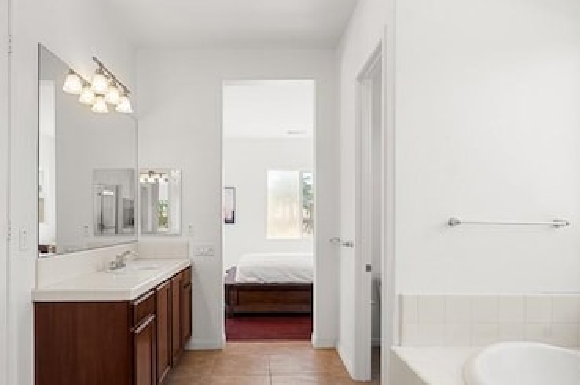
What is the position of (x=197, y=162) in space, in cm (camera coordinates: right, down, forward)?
(-85, -26, 403)

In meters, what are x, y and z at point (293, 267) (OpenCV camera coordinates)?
(0.02, 0.91, 5.33)

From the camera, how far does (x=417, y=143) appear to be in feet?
7.54

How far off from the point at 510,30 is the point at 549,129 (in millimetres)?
535

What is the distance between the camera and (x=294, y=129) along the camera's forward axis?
7.29 metres

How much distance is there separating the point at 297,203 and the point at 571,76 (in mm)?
5908

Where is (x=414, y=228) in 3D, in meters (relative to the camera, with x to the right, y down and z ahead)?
(0.61, 0.19, 2.27)

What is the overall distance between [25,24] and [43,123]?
471 mm

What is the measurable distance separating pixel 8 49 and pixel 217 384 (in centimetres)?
242

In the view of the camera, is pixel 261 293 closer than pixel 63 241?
No

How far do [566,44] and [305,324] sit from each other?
11.8ft

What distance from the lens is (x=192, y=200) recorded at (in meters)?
4.02

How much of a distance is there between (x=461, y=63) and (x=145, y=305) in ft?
6.85

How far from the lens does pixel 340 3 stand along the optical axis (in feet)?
10.8

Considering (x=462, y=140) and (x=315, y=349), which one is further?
(x=315, y=349)

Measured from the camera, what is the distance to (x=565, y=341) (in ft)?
7.55

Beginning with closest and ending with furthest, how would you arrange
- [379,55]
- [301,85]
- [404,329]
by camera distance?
1. [404,329]
2. [379,55]
3. [301,85]

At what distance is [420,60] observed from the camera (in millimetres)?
2321

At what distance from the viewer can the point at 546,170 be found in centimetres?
234

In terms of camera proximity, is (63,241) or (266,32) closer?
(63,241)

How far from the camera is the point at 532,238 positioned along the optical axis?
2.33 m

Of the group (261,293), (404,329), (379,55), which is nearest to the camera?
(404,329)

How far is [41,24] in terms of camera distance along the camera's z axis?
228 cm
